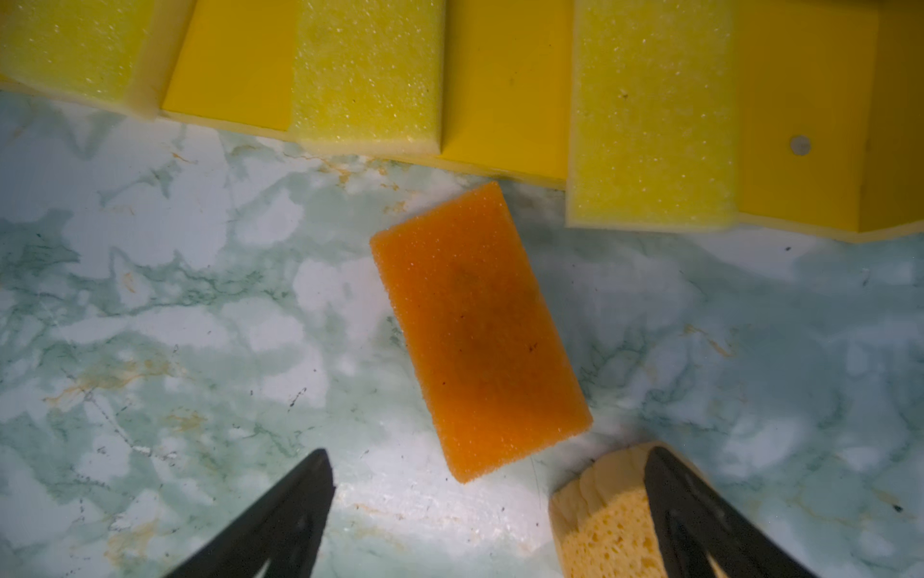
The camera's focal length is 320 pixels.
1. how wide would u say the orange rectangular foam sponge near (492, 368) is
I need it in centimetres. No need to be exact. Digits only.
7
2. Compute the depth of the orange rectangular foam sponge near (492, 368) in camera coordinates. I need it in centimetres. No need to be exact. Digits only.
15
